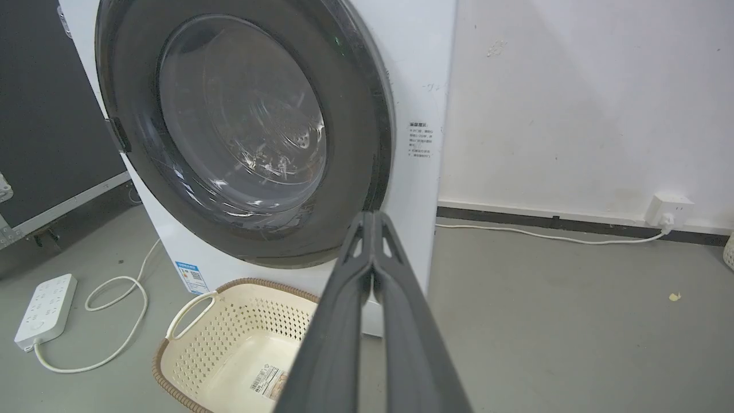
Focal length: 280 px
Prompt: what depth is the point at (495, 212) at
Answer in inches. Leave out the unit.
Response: 38.0

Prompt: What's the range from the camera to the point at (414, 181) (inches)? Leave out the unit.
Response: 15.7

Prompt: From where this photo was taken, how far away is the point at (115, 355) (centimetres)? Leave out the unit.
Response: 62.5

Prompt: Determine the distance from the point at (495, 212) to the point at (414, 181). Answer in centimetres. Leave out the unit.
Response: 68.3

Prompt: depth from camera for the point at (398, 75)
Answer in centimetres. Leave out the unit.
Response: 33.5

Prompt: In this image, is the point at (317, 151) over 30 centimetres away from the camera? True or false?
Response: true

